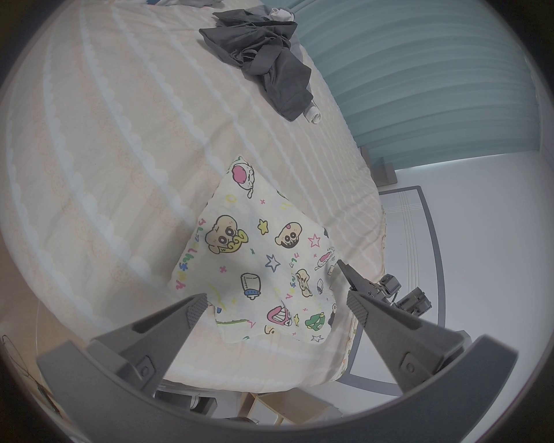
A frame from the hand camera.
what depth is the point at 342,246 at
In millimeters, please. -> 469 mm.
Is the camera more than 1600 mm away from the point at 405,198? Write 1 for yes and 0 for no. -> 0
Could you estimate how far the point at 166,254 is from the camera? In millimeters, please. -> 135 mm.
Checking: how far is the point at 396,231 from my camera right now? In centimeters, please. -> 88.4 cm.
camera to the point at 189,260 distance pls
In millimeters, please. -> 140 mm.
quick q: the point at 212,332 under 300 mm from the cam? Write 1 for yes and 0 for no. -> 1
